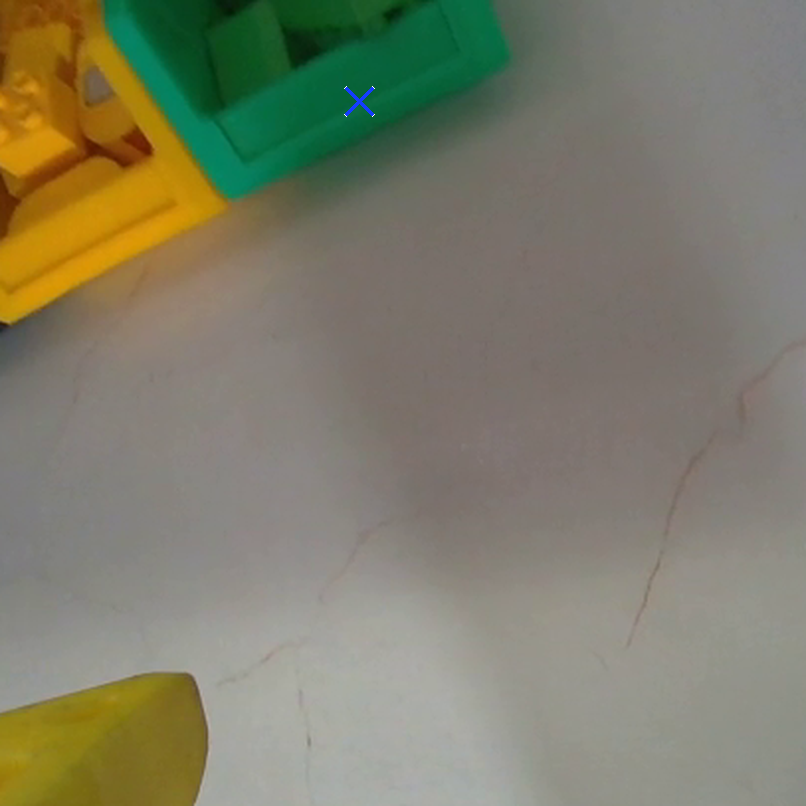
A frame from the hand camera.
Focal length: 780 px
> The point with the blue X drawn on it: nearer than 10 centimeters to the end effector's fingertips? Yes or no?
No.
